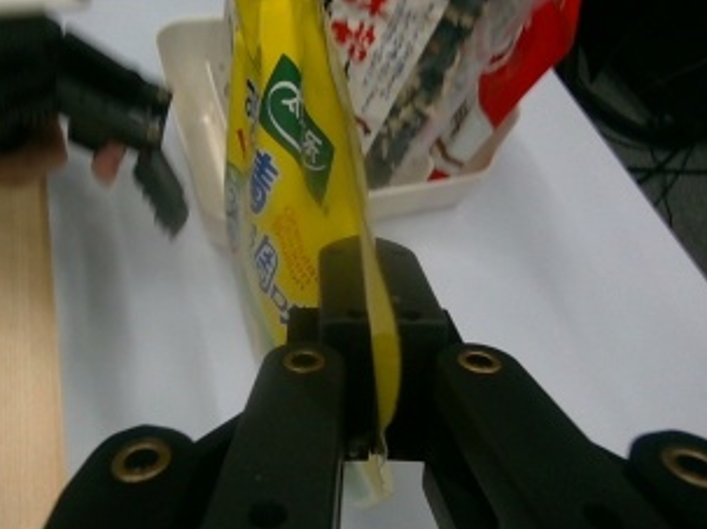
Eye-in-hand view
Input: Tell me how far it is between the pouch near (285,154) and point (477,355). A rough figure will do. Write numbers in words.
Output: Fifty-nine millimetres
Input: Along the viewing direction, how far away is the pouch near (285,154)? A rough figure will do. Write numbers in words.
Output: One hundred eight millimetres
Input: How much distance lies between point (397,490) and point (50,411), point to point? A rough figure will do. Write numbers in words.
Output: Two hundred sixteen millimetres
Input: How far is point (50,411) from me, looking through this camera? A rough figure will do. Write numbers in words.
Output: Two hundred ninety-six millimetres
